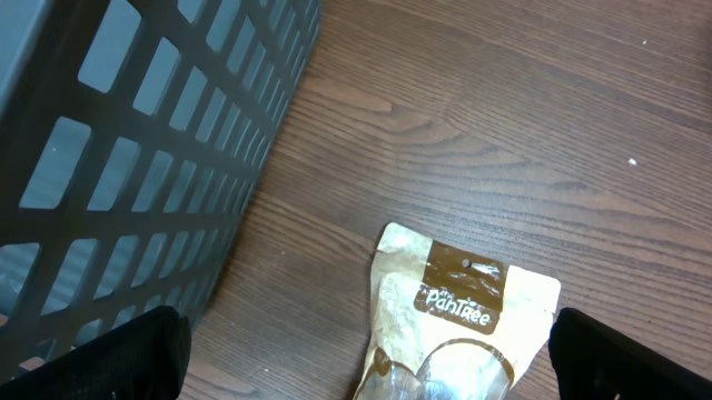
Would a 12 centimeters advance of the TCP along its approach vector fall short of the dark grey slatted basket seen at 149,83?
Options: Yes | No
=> No
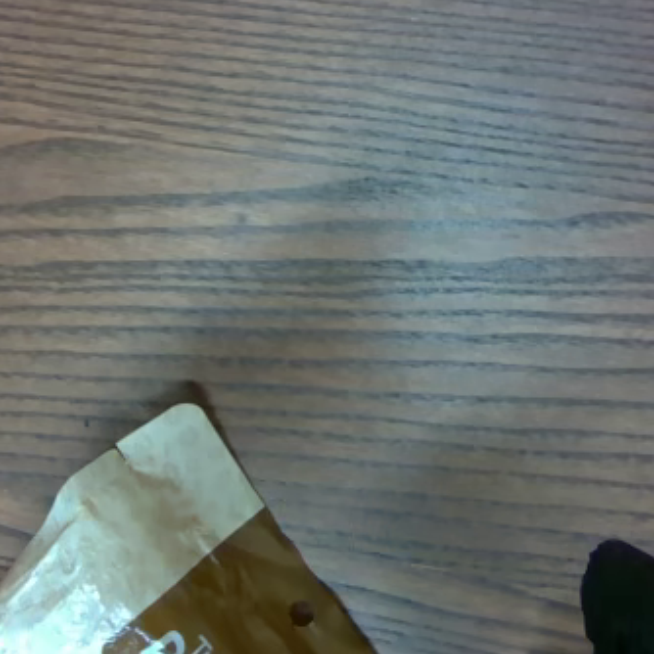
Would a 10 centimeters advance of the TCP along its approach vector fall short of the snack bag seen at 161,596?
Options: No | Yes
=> No
